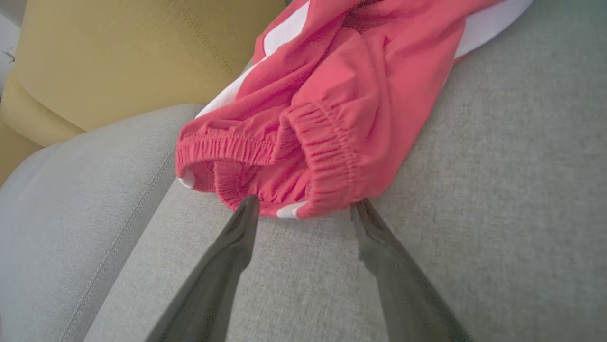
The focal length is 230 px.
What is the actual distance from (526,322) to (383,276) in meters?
0.05

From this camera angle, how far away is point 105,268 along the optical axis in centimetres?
33.2

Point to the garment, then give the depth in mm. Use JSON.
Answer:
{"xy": [332, 118], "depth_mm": 101}

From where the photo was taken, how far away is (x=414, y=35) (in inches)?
5.08

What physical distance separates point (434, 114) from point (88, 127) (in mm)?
1305

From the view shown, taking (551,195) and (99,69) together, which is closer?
(551,195)

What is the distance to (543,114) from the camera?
0.11 meters

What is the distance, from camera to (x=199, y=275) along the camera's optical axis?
65mm

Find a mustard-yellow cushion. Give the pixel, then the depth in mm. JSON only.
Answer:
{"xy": [118, 57], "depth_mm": 489}

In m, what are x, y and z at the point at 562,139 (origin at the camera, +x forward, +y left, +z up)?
(0.097, -0.116, 0.019)

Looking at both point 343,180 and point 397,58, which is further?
point 397,58

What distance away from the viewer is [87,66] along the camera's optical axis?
555mm

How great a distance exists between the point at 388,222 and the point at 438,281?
32mm

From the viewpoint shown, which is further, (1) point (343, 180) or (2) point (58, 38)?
(2) point (58, 38)

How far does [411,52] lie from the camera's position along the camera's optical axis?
5.25 inches

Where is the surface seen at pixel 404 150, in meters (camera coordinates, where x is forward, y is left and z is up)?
(0.123, -0.054, 0.016)

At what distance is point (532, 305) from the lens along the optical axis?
0.08 meters

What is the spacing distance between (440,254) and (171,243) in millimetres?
196

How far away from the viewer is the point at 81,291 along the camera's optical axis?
0.32m
